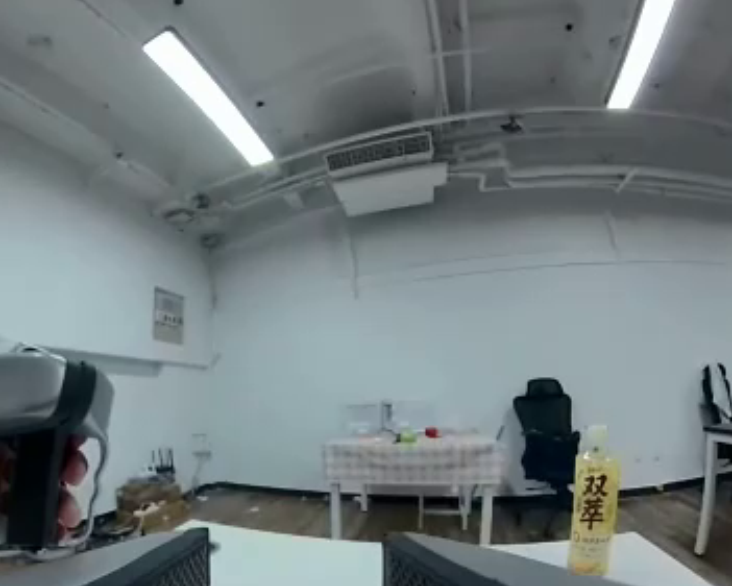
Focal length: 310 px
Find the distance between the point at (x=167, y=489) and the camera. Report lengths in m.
1.92 m

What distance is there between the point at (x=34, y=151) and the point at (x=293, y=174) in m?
2.18 m

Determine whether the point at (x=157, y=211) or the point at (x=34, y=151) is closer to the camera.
the point at (x=34, y=151)

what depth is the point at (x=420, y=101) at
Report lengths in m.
2.55 m

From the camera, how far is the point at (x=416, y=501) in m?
2.42 m

